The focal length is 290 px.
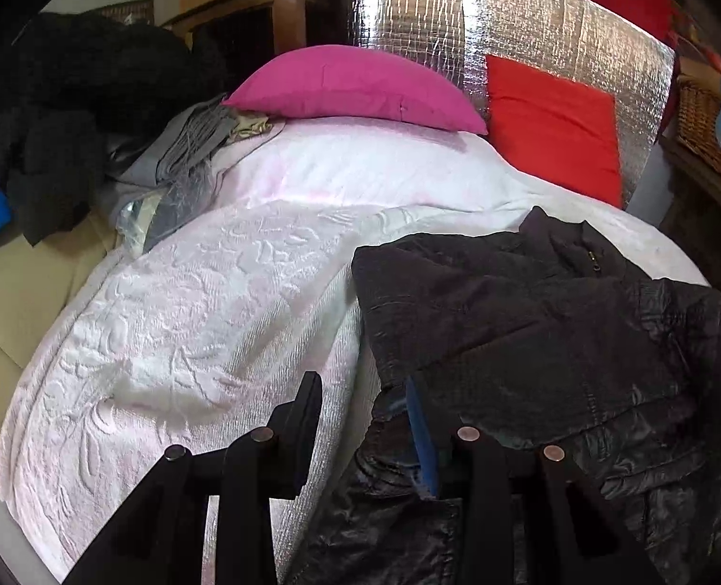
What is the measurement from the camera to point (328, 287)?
0.258 metres

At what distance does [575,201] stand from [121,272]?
0.774 metres

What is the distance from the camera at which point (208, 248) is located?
33.3cm

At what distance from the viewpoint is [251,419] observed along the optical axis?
0.571ft

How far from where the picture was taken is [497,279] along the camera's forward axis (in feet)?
0.778

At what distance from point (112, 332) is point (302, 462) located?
0.315 metres

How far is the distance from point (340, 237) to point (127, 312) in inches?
10.57

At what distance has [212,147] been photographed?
1.293 ft

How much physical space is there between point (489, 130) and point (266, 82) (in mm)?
512

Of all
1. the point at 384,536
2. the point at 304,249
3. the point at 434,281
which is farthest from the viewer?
the point at 304,249

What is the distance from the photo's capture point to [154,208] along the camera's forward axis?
0.335m

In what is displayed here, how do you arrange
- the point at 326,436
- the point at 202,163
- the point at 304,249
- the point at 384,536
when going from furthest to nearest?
the point at 202,163
the point at 304,249
the point at 326,436
the point at 384,536

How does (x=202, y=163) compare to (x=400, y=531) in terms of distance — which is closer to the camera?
(x=400, y=531)

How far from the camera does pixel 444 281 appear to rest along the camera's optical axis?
228 mm

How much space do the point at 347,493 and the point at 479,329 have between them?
13.8 cm

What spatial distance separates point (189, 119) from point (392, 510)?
54.9 cm

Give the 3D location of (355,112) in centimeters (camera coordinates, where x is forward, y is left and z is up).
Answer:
(39.3, 0.7, 28.0)

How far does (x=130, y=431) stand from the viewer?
162mm

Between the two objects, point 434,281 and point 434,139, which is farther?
point 434,139

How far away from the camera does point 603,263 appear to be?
26.1 centimetres

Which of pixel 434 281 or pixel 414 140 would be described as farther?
pixel 414 140

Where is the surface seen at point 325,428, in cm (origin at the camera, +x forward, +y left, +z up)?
(16.7, 2.2, -8.5)

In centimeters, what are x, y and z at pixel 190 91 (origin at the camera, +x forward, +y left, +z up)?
(34.5, 28.5, 34.4)
